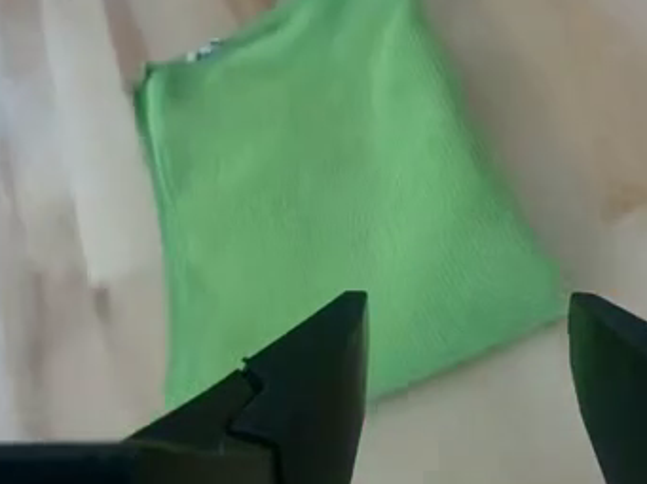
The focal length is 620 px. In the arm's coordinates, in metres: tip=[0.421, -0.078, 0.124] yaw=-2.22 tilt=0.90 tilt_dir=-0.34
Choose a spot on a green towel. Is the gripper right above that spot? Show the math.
Green towel: pixel (329, 188)
Where the gripper would land: (565, 420)
Gap right in the picture ≈ -0.088 m
Gap up in the picture ≈ 0.099 m
Picture right, in the arm's axes = (cos(yaw), sin(yaw)) = (cos(-2.22), sin(-2.22)) = (-0.605, -0.797)
Picture up, in the arm's axes = (-sin(yaw), cos(yaw)) = (0.797, -0.605)
Move = gap right · picture right + gap up · picture up = -0.088 · (-0.605, -0.797) + 0.099 · (0.797, -0.605) = (0.132, 0.010) m
New position = tip + move = (0.421, -0.078) + (0.132, 0.010) = (0.553, -0.068) m
Distance to move = √(0.132² + 0.010²) = 0.132 m
Lined up (within 0.02 m)? 0.132 ≥ 0.02, so no
